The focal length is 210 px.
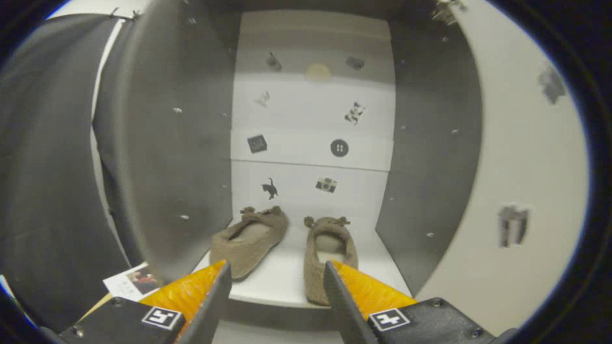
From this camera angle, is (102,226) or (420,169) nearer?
(420,169)

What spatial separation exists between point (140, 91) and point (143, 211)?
151mm

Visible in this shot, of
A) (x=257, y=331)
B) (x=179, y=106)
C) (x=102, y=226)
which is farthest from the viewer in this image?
(x=102, y=226)

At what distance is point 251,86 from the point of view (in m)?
0.39

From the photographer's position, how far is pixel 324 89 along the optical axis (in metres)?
0.39

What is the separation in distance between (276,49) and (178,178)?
1.175ft

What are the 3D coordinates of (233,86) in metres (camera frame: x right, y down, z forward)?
(-0.143, -0.208, 0.385)

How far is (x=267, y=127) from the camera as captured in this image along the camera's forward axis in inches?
16.08

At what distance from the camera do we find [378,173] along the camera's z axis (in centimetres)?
43.6

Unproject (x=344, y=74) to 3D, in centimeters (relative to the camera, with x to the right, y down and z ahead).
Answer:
(8.6, -23.1, 38.7)

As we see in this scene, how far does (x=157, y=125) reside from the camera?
0.619 feet

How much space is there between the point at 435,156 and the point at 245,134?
351mm

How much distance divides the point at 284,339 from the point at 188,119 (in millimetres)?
491

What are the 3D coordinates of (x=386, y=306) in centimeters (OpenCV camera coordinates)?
(4.4, 7.6, 7.8)

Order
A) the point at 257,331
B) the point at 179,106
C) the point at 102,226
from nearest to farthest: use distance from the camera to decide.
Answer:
1. the point at 179,106
2. the point at 257,331
3. the point at 102,226

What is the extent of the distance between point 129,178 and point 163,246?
115mm

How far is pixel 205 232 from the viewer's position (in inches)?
12.40

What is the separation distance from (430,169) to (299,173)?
10.16 inches

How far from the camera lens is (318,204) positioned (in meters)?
0.45

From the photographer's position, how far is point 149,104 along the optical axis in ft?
0.55

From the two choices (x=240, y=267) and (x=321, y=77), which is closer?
(x=240, y=267)

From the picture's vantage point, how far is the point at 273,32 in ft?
1.19
